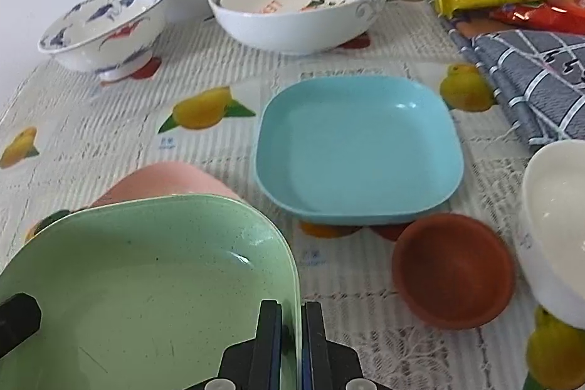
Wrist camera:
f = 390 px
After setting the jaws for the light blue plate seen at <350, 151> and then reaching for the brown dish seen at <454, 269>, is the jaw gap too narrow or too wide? too wide
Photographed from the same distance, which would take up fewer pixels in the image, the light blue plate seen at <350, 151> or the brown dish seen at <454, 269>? the brown dish
